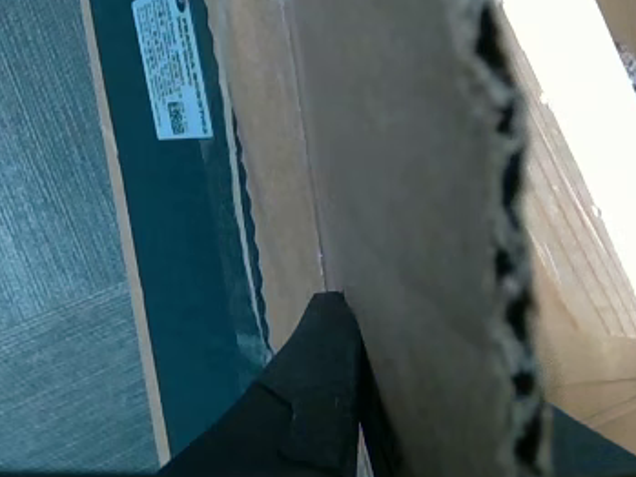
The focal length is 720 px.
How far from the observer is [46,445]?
31.8cm

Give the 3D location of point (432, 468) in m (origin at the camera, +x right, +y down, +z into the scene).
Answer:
(0.011, 0.022, 0.071)

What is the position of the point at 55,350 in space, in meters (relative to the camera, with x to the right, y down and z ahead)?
(-0.118, 0.050, 0.318)

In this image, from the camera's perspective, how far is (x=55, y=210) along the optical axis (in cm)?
31.6

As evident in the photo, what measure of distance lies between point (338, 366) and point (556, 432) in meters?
0.024

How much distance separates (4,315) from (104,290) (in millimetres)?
44

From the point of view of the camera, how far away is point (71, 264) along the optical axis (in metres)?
0.320

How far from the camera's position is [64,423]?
0.321 meters

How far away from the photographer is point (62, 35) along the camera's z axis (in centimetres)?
31.5

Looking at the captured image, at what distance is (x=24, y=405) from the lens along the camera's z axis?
0.314 metres

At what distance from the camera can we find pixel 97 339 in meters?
0.327

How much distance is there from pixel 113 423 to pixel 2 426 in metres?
0.048

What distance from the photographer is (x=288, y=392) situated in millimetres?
71

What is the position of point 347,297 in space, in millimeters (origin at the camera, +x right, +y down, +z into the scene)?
(4, 8, 100)

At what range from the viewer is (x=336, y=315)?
0.307ft
